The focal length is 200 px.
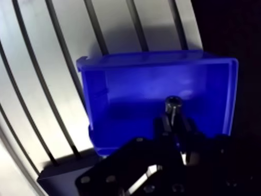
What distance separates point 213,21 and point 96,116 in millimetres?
1107

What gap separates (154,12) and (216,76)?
0.108 m

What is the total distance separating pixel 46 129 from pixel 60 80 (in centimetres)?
8.6

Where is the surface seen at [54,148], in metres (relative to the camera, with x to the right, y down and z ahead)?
(-0.125, 0.082, 0.306)

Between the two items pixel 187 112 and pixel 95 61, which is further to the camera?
pixel 187 112

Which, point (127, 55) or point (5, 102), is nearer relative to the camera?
point (127, 55)

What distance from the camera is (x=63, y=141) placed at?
0.986ft

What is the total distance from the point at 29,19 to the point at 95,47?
0.339 feet

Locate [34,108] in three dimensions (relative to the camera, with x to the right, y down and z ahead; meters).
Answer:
(-0.147, 0.016, 0.281)

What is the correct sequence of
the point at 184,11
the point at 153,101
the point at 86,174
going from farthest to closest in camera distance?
1. the point at 153,101
2. the point at 184,11
3. the point at 86,174

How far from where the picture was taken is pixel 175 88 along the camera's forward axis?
265mm

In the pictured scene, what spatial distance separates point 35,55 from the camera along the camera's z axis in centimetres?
25.7

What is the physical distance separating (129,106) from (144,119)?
27 mm

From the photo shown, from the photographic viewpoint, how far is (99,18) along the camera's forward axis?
23.5 cm

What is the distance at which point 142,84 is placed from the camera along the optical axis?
10.35 inches

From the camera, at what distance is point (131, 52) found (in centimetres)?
24.9

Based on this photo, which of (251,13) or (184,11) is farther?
(251,13)

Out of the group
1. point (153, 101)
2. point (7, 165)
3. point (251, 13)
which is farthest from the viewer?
point (251, 13)

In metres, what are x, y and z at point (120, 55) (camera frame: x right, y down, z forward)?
(-0.013, -0.052, 0.238)

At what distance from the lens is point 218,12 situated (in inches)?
41.70

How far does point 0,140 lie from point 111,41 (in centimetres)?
25.8

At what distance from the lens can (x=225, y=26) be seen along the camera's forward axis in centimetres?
108.9

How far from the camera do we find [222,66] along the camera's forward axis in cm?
20.0
